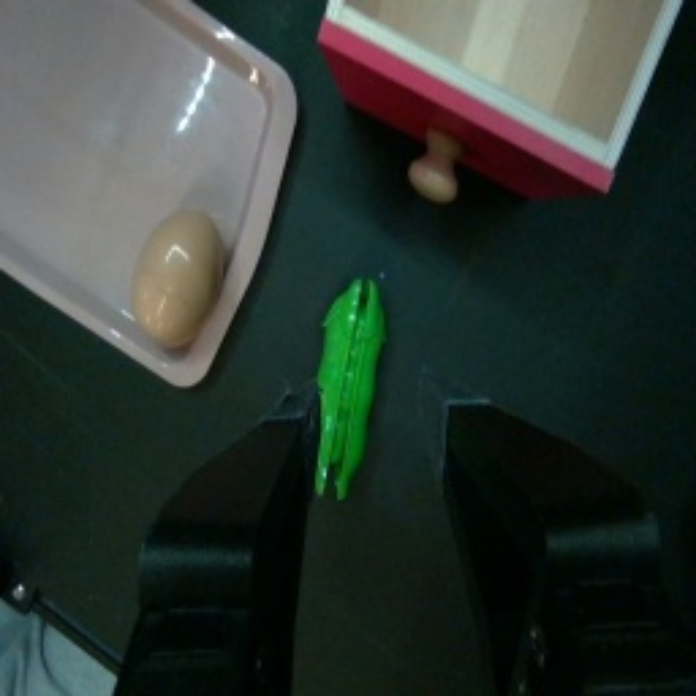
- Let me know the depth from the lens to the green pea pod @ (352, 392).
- Estimated at 23.3 cm.
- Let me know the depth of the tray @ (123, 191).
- Estimated at 26.4 cm.
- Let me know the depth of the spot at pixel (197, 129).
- Estimated at 25.5 cm.
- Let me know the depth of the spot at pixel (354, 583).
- Estimated at 27.1 cm.
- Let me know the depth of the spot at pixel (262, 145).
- Estimated at 25.0 cm.
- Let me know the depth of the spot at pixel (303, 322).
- Estimated at 25.9 cm.
